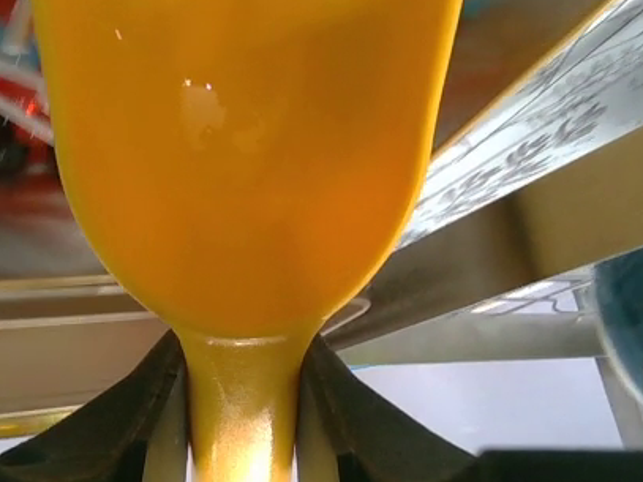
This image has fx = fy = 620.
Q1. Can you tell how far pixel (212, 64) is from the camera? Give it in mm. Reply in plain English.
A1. The camera sees pixel (212, 64) at a depth of 106 mm.

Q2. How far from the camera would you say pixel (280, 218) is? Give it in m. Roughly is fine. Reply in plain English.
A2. From the viewpoint of this photo, pixel (280, 218) is 0.11 m away.

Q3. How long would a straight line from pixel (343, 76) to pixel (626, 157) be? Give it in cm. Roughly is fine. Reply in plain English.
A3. The vector from pixel (343, 76) to pixel (626, 157) has a length of 10 cm.

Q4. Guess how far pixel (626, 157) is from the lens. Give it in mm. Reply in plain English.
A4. The camera sees pixel (626, 157) at a depth of 173 mm.

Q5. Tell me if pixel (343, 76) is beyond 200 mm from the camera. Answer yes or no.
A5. no

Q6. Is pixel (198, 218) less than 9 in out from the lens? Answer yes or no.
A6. yes

